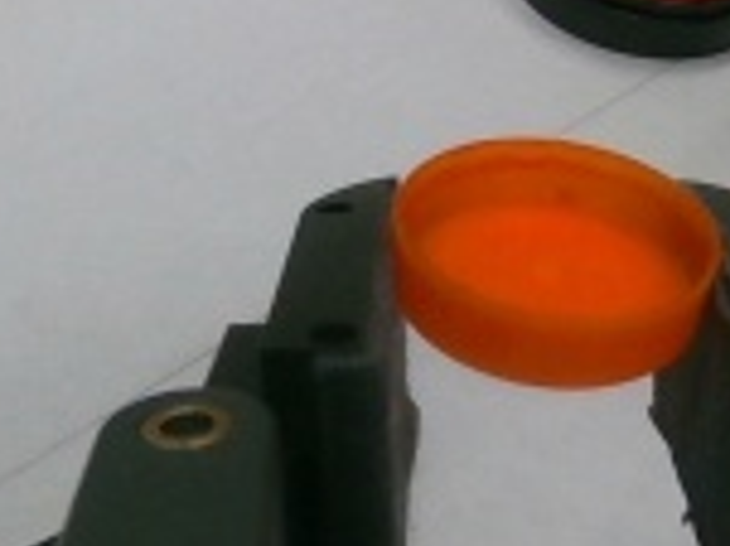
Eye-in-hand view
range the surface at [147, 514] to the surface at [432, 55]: 18.9 cm
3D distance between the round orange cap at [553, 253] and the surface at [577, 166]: 1.3 cm
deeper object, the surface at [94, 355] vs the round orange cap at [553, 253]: the surface at [94, 355]
